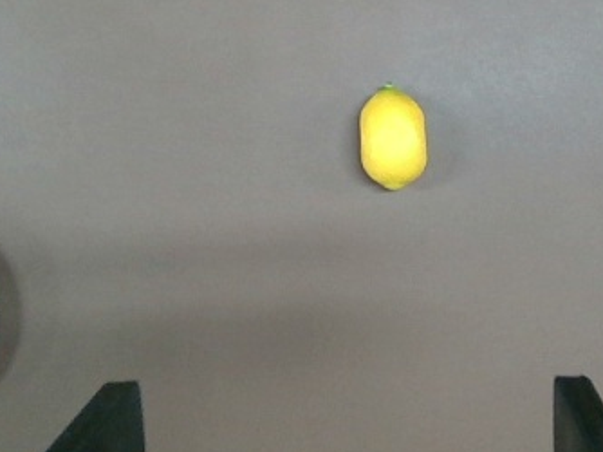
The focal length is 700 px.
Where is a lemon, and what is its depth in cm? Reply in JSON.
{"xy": [394, 140], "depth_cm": 58.5}
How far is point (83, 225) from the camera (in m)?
0.645
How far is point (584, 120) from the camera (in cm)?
64.6
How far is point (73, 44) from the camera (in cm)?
64.5
